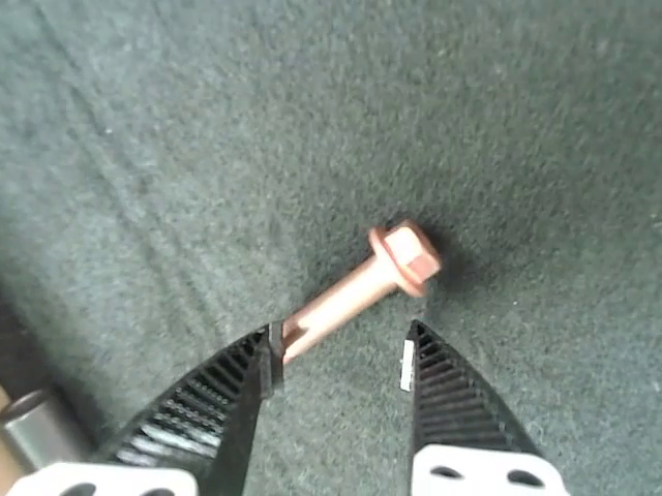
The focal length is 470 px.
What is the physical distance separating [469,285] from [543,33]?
7.2 cm

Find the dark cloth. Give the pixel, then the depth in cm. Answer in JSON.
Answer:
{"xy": [465, 124], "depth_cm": 12.7}

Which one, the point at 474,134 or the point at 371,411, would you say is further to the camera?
the point at 371,411

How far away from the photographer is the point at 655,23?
113 mm

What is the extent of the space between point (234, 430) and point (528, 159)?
0.101 m

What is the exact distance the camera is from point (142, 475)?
0.070 m

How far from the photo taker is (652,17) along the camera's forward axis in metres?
0.113

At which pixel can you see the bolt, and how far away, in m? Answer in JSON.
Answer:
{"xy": [357, 290], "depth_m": 0.136}

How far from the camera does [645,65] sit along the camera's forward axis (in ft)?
0.386

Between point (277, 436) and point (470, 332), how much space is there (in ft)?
0.267

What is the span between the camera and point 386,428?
17.1cm

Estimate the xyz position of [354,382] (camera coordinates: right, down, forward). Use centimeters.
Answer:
(1.1, 4.9, 16.4)

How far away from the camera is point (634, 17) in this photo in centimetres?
11.3

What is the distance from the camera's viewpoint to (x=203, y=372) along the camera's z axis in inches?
3.88

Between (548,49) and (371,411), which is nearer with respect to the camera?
(548,49)

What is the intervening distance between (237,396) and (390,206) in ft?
0.231

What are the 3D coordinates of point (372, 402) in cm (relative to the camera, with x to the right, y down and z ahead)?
(1.8, 5.7, 16.7)

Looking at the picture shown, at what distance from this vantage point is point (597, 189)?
0.131m
